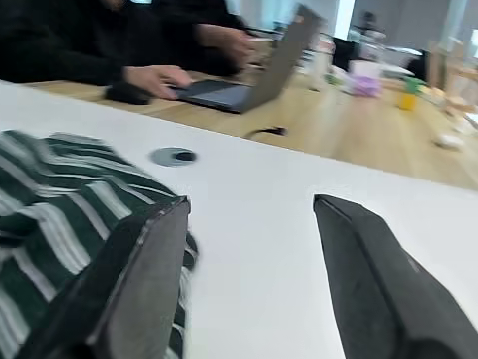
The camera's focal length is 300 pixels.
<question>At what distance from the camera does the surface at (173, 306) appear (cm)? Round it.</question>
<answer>9 centimeters</answer>
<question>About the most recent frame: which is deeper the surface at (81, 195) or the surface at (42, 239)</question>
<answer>The surface at (81, 195)</answer>
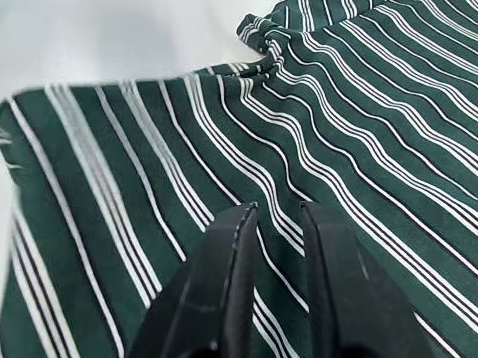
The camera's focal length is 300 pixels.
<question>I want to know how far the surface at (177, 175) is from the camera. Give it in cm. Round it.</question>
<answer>17 centimeters</answer>
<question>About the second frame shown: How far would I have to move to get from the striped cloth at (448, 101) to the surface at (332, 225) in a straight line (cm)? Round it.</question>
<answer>17 centimeters</answer>
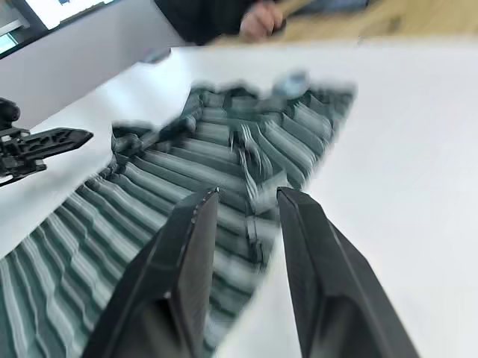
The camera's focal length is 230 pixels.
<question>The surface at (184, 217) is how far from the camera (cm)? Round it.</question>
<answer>7 centimeters</answer>
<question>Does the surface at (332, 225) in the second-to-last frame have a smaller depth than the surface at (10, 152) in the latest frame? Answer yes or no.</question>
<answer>Yes</answer>
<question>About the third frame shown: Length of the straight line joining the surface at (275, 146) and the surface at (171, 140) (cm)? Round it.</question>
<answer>17 centimeters</answer>
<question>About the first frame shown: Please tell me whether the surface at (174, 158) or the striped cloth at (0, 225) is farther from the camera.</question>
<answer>The surface at (174, 158)</answer>
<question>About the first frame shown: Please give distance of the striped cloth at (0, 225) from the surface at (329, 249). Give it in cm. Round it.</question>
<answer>19 centimeters</answer>
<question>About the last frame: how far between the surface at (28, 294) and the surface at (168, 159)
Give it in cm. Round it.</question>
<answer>20 centimeters</answer>
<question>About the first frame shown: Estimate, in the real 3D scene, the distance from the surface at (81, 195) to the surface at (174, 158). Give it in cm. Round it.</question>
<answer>19 centimeters</answer>
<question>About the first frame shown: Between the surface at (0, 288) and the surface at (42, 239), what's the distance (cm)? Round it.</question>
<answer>3 centimeters</answer>
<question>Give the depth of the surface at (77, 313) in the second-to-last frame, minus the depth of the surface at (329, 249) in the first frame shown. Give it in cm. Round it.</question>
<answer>4 centimeters</answer>
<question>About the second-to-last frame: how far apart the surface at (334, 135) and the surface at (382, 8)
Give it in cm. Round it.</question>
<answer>16 centimeters</answer>
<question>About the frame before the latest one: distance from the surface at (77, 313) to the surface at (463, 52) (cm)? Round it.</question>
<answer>29 centimeters</answer>
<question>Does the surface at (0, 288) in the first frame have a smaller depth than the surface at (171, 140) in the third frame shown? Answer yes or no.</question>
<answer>Yes</answer>
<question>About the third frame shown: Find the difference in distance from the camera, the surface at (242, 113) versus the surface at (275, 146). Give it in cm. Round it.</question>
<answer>7 centimeters</answer>
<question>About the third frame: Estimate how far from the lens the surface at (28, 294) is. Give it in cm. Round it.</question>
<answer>23 centimeters</answer>
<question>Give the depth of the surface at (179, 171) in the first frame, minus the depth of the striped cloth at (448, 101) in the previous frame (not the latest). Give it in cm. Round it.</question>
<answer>17 centimeters</answer>
